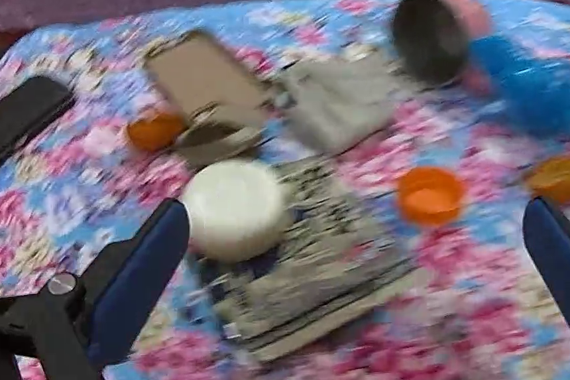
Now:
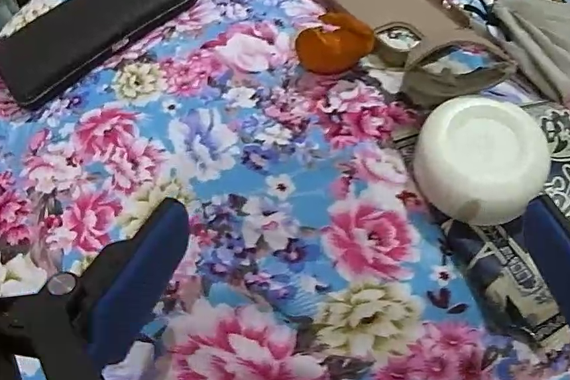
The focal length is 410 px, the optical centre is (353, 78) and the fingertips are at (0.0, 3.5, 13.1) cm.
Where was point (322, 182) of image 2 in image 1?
[130, 232]
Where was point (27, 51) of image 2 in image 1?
out of view
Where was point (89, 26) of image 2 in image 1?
[1, 130]
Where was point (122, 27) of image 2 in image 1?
[22, 129]
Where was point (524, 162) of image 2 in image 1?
[251, 212]
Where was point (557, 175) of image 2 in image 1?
[300, 220]
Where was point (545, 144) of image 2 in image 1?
[280, 195]
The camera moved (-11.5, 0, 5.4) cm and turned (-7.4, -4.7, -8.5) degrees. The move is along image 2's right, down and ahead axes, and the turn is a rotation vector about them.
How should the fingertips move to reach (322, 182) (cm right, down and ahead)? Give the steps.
Same point in image 1: (130, 232)
Lens distortion: too large to triangulate
Depth ≈ 17.5 cm
Right of the camera = (x − centre x) × depth ÷ focal length = (322 − 353) × 17.5 ÷ 410 = -1.3 cm
Down from the camera = (y − centre y) × depth ÷ focal length = (182 − 78) × 17.5 ÷ 410 = 4.4 cm
From the fingertips = (right, down, depth) − fingertips = (-1.3, 4.4, 17.5) − (0.0, 3.5, 13.1) = (-1.3, 0.9, 4.4) cm
Between the fingers? no
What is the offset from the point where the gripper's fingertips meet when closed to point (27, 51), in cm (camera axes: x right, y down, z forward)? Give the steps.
Same point in image 1: out of view, so can't triangulate
Depth ≈ 20.4 cm
Right of the camera ≈ -21.3 cm
Down from the camera ≈ -1.8 cm
From the fingertips = (right, down, depth) − fingertips = (-21.3, -1.8, 20.4) − (0.0, 3.5, 13.1) = (-21.3, -5.3, 7.3) cm
Between the fingers? no
